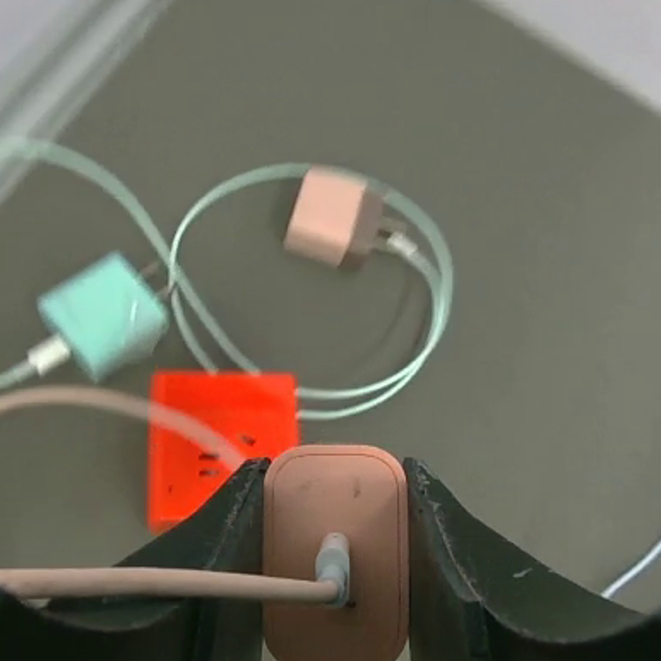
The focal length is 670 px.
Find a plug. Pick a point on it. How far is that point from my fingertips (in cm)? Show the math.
Where the fingertips would meet: pixel (334, 476), depth ≈ 14.9 cm
Plug: pixel (103, 312), depth ≈ 29.8 cm
Ahead = object depth - fingertip depth = 29.8 - 14.9 = 14.9 cm
Right of the fingertips ≈ -10.2 cm
Down from the fingertips ≈ -5.4 cm
Total distance = √(ahead² + right² + down²) = √(14.9² + (-10.2)² + (-5.4)²) = 18.8 cm
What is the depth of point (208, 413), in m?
0.264
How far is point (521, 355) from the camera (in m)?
0.376
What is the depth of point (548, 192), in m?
0.415
